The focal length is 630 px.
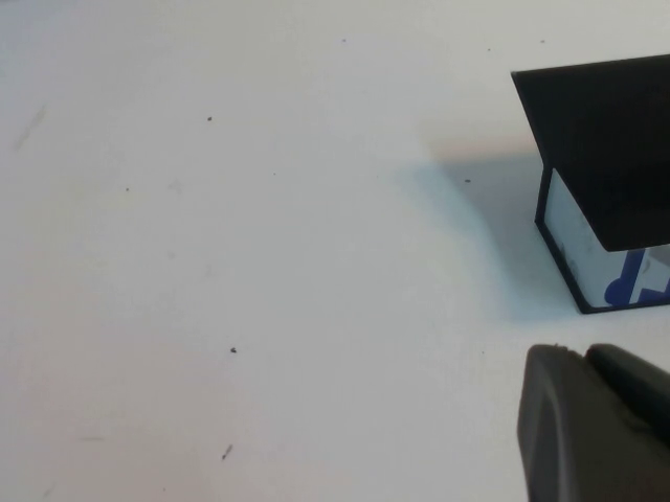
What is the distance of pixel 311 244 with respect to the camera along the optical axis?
33.6cm

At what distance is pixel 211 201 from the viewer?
1.194 feet

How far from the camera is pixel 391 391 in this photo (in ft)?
0.892

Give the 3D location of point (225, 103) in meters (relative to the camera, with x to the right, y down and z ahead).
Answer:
(-0.071, -0.106, 0.429)

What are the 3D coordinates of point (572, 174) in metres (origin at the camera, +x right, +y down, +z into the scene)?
(0.106, -0.038, 0.280)

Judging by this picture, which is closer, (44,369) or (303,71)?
(44,369)

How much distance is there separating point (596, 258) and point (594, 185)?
0.032 metres

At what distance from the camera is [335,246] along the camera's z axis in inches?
13.16

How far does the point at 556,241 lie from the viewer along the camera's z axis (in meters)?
0.313

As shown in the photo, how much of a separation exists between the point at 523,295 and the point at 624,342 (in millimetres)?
47

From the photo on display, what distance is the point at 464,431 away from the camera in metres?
0.256

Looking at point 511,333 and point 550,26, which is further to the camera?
point 550,26

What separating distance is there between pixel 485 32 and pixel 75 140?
0.298m

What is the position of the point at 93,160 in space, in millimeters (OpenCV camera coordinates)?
(-148, -62, 396)

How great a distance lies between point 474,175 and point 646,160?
0.101 metres

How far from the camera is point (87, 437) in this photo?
270mm

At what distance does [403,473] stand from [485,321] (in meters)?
0.084

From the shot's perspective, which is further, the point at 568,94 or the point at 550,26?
the point at 550,26

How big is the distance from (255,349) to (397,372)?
6.6cm

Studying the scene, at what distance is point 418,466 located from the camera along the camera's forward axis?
0.247m

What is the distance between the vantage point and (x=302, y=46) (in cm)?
47.4
